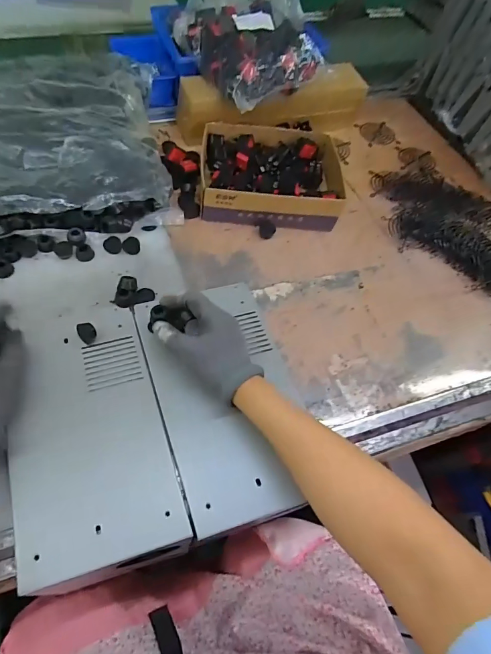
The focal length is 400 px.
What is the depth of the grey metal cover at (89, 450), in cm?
41.8
